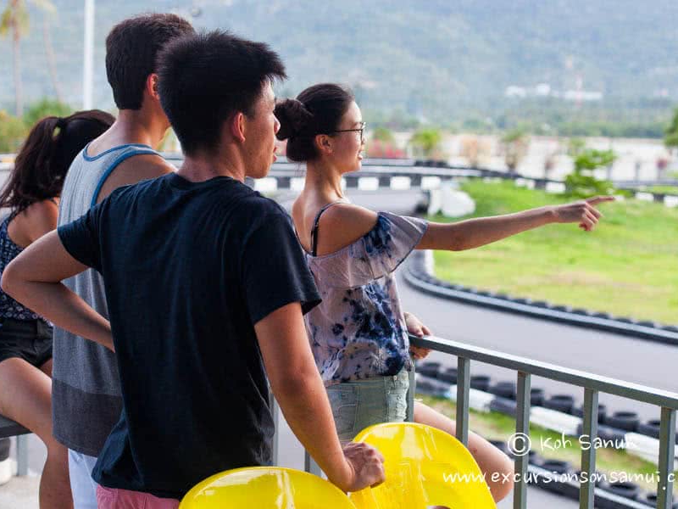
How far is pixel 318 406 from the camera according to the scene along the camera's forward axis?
1099 millimetres

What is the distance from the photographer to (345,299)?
68.9 inches

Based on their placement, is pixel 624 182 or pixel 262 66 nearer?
pixel 262 66

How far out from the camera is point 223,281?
1.09m

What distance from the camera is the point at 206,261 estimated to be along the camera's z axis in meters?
1.10

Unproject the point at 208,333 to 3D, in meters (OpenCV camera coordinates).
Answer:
(-0.15, 0.09, 1.12)

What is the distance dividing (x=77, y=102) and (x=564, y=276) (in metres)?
59.1

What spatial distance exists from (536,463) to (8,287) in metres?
4.80

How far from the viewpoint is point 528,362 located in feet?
5.08

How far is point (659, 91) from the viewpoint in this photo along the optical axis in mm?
77577

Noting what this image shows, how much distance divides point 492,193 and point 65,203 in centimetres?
3171

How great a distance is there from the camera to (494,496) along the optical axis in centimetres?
173

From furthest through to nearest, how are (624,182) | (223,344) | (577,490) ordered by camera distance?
(624,182), (577,490), (223,344)

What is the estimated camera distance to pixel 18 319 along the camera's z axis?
205 centimetres

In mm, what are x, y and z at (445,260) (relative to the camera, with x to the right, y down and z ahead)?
(3219, 167, 28565)

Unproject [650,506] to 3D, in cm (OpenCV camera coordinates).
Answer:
(146, 118, 443)

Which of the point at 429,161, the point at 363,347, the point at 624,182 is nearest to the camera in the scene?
the point at 363,347

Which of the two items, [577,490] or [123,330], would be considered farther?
[577,490]

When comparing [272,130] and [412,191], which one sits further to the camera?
[412,191]

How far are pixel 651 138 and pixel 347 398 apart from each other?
59835 mm

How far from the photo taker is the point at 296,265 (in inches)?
42.4

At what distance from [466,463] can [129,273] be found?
52 cm

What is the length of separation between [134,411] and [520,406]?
69cm
